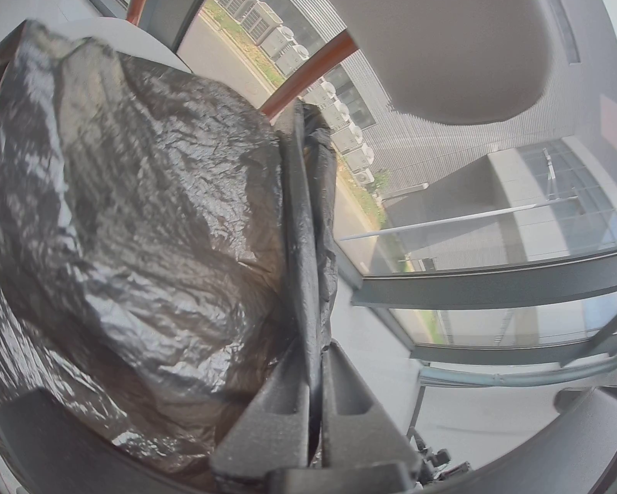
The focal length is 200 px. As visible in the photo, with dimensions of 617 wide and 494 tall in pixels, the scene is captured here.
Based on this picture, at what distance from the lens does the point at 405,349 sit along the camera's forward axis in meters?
1.826

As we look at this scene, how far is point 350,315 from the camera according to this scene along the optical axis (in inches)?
44.71

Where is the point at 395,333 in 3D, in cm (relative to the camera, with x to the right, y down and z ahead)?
(73.0, 73.7, 154.7)

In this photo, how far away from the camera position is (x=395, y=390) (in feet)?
5.312

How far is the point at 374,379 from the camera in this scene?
4.310 ft

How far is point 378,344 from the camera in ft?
4.501

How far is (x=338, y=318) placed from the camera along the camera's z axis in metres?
1.047

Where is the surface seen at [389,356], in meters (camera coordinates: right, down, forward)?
(0.682, 0.931, 1.514)

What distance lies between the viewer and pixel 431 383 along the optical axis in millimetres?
2042

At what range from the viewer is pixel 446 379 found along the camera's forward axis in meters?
1.925

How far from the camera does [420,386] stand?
7.143 ft
